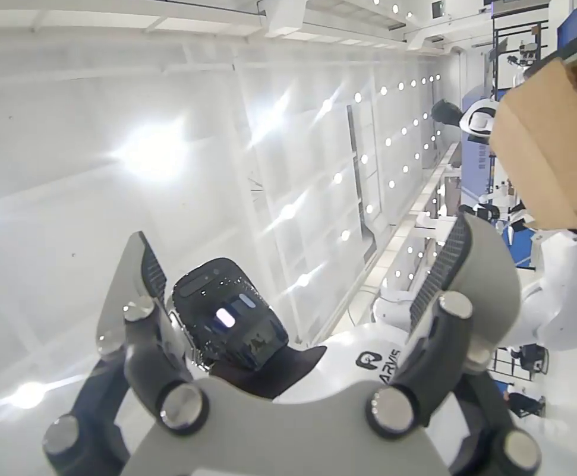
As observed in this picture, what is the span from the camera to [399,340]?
44.5cm

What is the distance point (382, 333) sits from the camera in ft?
1.515

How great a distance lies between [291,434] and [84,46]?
14.699 ft

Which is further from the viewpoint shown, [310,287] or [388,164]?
[388,164]

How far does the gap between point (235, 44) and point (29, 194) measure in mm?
3513

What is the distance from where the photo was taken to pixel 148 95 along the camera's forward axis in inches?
138.23

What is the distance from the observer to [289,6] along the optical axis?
13.195 feet

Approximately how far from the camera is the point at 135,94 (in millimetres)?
3417

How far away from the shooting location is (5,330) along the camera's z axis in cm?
282.6

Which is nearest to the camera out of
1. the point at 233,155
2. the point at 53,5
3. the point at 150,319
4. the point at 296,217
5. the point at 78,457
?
the point at 78,457

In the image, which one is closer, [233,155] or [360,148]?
[233,155]

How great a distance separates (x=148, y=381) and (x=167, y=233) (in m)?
3.975

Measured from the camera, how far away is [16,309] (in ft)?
9.432

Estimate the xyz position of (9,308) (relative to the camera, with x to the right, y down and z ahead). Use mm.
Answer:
(-2933, 759, 2840)

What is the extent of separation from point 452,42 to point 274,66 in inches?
182.85

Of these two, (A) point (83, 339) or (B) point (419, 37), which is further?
(B) point (419, 37)

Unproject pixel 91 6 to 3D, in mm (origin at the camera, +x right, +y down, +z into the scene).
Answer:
(-2161, -2539, 2726)

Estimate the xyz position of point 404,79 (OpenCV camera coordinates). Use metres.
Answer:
(3.006, -3.973, 6.800)

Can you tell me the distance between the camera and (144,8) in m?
3.079

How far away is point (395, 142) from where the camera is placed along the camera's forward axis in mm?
6805

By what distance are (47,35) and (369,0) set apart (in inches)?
224.84

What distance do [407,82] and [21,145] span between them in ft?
25.542

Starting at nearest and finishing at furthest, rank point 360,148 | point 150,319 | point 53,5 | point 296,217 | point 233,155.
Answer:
point 150,319 < point 53,5 < point 233,155 < point 296,217 < point 360,148
